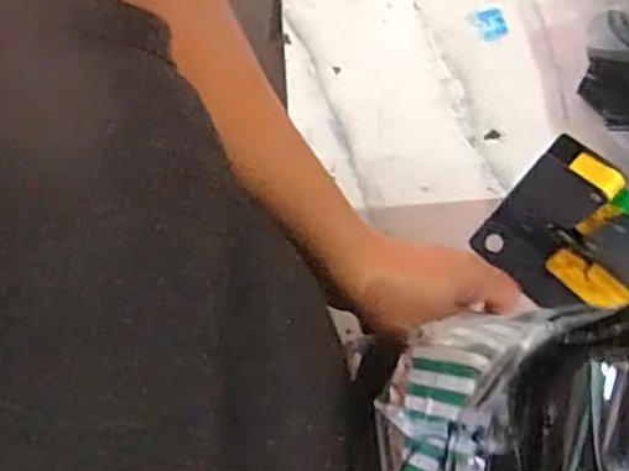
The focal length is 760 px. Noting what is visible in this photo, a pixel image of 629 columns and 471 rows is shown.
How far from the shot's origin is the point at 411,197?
1.780 ft

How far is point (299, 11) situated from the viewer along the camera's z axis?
0.575 meters

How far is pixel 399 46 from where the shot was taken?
563 millimetres

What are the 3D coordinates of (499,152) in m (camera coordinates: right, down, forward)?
(0.134, -0.060, 0.544)

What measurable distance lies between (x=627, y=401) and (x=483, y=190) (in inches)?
12.55

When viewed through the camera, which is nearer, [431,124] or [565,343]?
[565,343]

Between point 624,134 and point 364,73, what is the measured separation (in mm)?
190

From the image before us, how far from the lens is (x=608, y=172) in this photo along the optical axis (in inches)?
15.32

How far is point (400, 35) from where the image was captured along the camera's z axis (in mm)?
566

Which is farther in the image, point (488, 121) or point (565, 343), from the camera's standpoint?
point (488, 121)

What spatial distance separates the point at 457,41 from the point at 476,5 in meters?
0.033

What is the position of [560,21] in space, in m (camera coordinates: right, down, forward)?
(0.185, -0.161, 0.564)

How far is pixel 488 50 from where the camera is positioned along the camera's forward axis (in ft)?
1.852

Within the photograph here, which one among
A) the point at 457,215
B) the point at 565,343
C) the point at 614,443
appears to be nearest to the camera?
the point at 614,443

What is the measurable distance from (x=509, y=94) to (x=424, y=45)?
0.073 m

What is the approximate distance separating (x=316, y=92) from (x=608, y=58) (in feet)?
0.699

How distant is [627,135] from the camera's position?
0.522 meters

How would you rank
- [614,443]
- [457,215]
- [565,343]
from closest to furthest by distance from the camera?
[614,443], [565,343], [457,215]

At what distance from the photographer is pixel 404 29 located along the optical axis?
0.568m

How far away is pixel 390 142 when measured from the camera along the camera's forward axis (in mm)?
549

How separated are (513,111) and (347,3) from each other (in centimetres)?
14.9

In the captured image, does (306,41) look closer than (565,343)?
No

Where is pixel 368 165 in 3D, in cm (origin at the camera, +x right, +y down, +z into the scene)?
(3.9, -5.1, 54.7)
